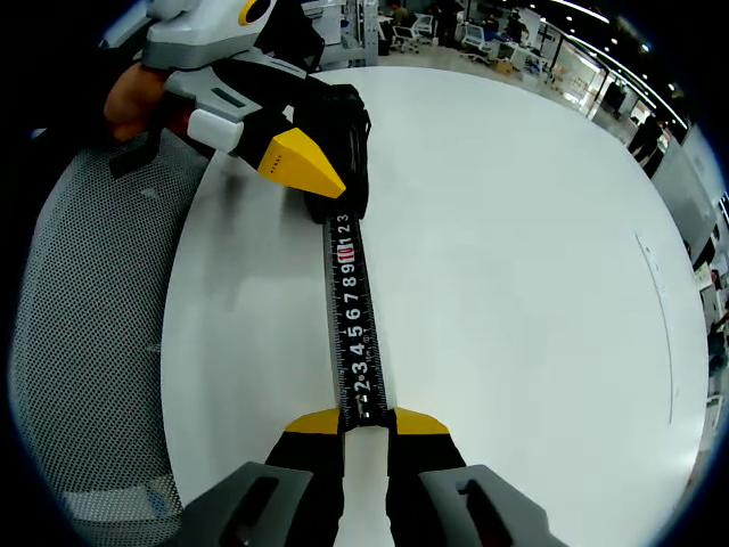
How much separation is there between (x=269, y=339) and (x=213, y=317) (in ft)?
0.163

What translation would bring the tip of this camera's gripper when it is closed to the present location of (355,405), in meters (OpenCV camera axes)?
(-0.010, -0.006, -0.017)

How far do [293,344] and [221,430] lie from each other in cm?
8.2

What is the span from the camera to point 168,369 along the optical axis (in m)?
0.132

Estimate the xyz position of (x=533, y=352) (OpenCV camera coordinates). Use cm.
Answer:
(11.4, 4.3, 13.3)

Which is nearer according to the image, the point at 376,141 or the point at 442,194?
the point at 442,194

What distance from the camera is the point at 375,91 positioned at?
253 millimetres

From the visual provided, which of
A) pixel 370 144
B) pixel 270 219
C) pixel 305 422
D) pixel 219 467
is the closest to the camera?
pixel 305 422

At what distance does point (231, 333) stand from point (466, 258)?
0.556ft

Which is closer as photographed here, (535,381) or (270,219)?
(535,381)

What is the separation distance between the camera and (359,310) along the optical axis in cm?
12.6

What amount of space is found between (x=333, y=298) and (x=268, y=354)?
0.185ft

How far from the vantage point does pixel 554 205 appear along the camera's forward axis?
0.587ft

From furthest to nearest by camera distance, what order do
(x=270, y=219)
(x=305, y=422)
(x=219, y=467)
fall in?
(x=270, y=219), (x=219, y=467), (x=305, y=422)

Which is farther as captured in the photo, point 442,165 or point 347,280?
point 442,165

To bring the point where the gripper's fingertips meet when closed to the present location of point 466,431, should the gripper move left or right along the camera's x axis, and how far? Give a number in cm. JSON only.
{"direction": "right", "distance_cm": 5.6}

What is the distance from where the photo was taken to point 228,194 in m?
0.189

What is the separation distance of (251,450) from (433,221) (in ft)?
0.665

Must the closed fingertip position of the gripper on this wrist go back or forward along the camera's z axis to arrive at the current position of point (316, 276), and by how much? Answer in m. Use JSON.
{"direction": "forward", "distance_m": 0.030}

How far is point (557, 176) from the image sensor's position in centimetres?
19.6

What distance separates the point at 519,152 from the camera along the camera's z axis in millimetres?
207

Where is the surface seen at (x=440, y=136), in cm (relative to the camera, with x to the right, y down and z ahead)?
(7.7, -16.2, 20.9)

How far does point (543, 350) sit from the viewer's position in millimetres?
133

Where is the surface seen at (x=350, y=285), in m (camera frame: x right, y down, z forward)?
(-0.009, -0.002, 0.132)

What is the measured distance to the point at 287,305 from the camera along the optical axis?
5.86 inches

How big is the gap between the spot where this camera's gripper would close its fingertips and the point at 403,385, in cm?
1.9

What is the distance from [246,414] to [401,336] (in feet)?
0.361
